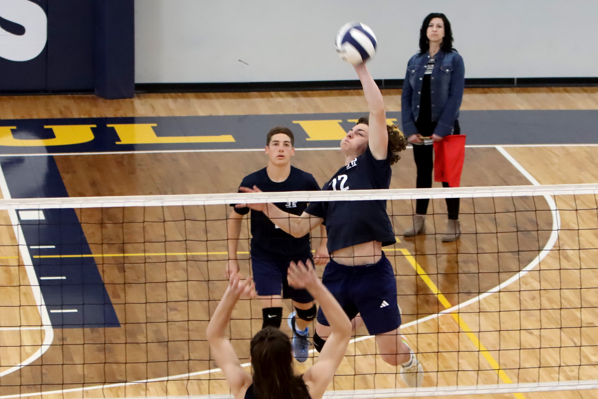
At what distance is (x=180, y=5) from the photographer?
83.6ft

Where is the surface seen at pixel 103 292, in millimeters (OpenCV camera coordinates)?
(-1799, 854, 14727)

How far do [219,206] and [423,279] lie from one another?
3303 millimetres

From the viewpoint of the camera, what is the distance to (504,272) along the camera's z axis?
15898 mm

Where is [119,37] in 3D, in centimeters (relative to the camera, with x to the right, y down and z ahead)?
(-276, -248, 2459)

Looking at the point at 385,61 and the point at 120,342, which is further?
the point at 385,61

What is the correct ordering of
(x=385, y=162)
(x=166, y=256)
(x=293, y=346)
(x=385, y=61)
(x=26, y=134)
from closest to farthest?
(x=385, y=162) < (x=293, y=346) < (x=166, y=256) < (x=26, y=134) < (x=385, y=61)

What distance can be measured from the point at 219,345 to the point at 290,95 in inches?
737

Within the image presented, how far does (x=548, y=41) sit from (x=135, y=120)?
7717 mm

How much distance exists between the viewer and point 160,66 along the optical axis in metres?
26.0

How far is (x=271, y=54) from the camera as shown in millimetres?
26469

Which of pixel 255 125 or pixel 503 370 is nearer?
pixel 503 370

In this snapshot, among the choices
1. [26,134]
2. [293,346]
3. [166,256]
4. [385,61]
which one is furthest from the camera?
[385,61]

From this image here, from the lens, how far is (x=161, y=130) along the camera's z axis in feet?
75.8

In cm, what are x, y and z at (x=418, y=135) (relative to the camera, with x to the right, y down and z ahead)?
(125, -67, 1677)

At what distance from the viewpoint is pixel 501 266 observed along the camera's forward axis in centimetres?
1616

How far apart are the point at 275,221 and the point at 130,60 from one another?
1416cm

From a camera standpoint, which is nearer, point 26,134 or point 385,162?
point 385,162

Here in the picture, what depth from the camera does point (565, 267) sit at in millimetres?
15867

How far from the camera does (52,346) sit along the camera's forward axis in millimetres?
13109

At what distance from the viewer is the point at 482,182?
1977 centimetres

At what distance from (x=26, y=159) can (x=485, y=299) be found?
7.87 metres

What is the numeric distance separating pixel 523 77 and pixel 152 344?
15543 millimetres
